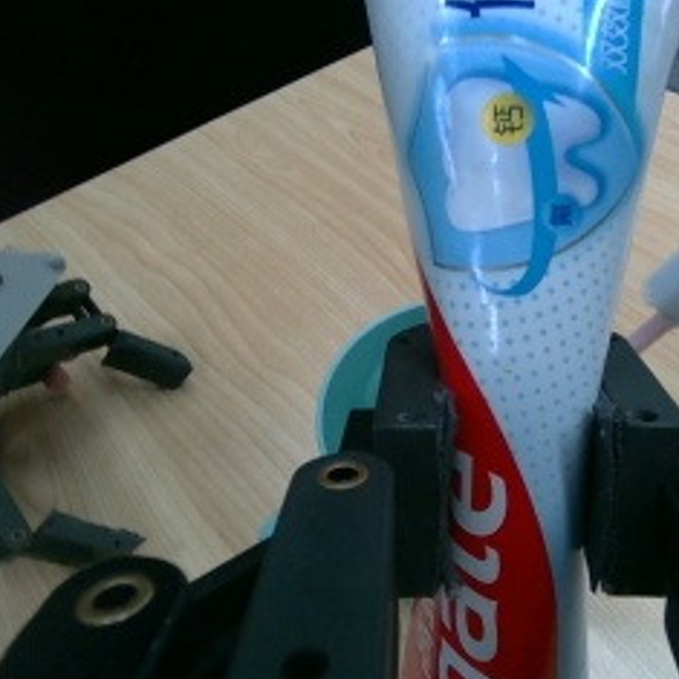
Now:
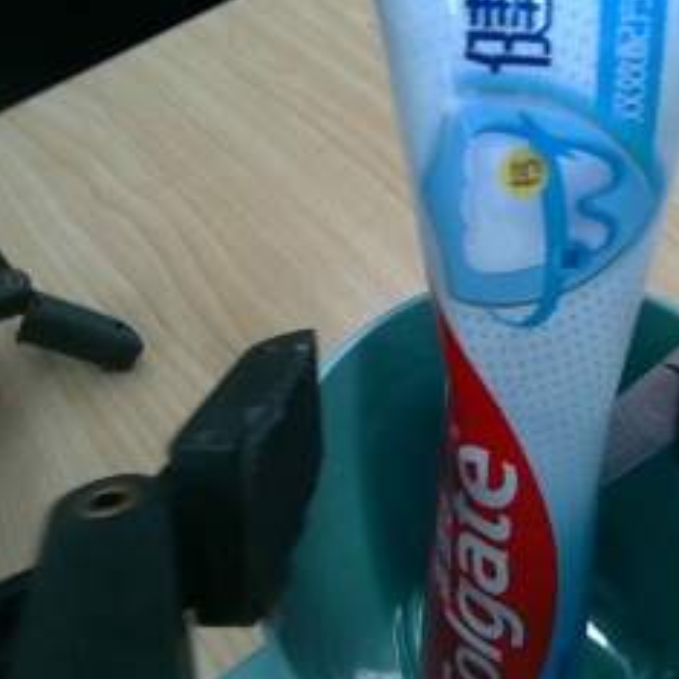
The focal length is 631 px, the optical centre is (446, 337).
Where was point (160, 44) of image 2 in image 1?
[183, 143]
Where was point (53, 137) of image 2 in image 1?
[101, 216]
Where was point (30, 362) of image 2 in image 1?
[100, 382]
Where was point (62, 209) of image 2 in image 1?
[114, 272]
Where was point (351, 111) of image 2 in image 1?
[336, 199]
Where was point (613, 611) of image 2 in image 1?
hidden
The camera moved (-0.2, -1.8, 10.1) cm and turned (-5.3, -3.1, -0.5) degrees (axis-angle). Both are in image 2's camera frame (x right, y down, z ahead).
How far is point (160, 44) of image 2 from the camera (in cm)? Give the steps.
Match in image 1: (183, 143)
Lens distortion: small
With the camera's turn undone = (183, 143) rotated by (5.3, 3.1, 0.5) degrees = (216, 80)
Shift in x = 216 - 160 = 56 px
Pixels from centre = 216 - 446 = -230 px
Depth = (focal length * move right - pixels from centre * move ahead) / shift = (631 * (-0.2) - (-230) * 10.1) / 56 = (-126.2 - (-2323)) / 56 = 2196.8 / 56 = 39.2 cm
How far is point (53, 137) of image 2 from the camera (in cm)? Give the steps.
Match in image 1: (101, 216)
Lens distortion: small
With the camera's turn undone = (101, 216) rotated by (5.3, 3.1, 0.5) degrees = (138, 156)
Shift in x = 138 - 53 = 85 px
Pixels from centre = 138 - 446 = -308 px
Depth = (focal length * move right - pixels from centre * move ahead) / shift = (631 * (-0.2) - (-308) * 10.1) / 85 = (-126.2 - (-3110.8)) / 85 = 2984.6 / 85 = 35.1 cm
